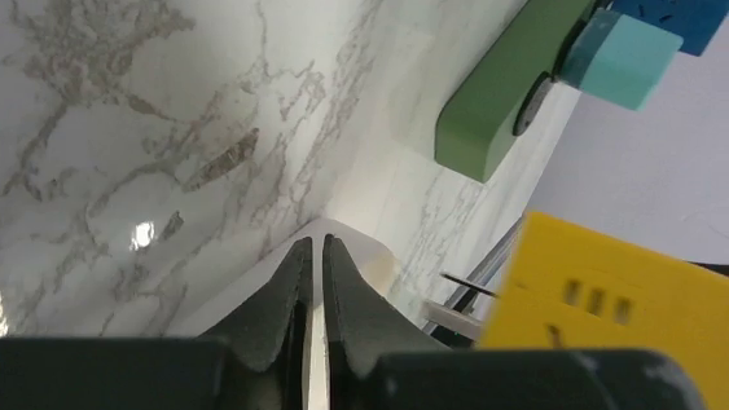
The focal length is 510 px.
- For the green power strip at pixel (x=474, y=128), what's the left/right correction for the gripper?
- Right: 75 mm
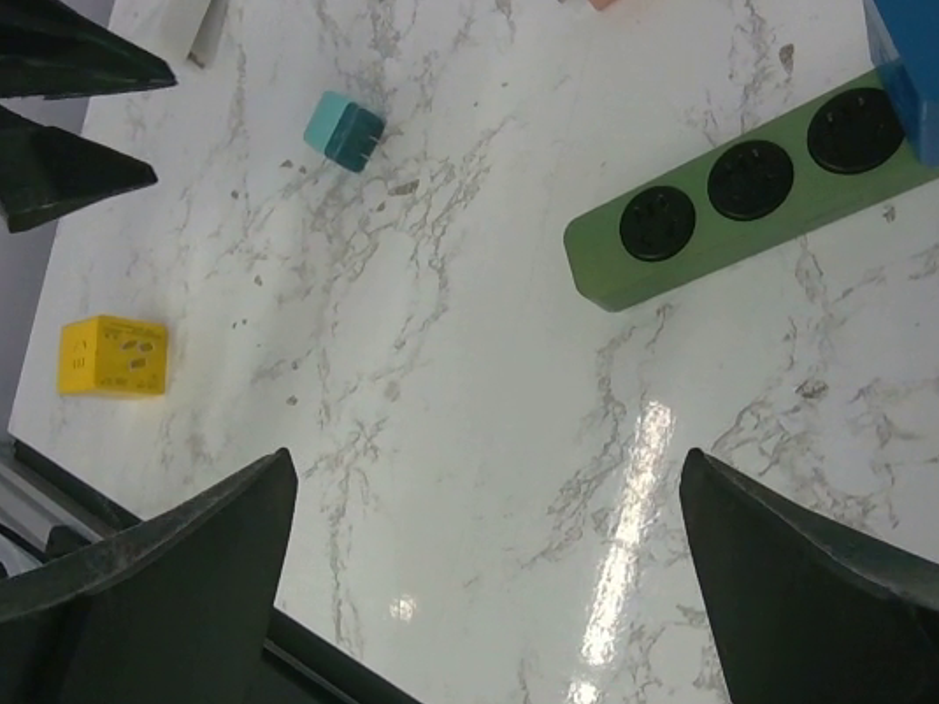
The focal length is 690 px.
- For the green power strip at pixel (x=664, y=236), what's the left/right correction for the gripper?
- Right: 82 mm
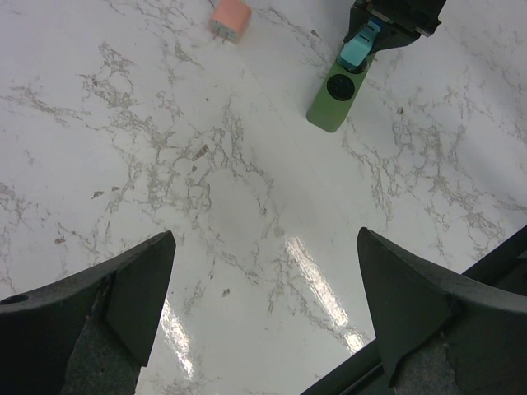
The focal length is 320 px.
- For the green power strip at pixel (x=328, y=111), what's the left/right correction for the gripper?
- Right: 76 mm
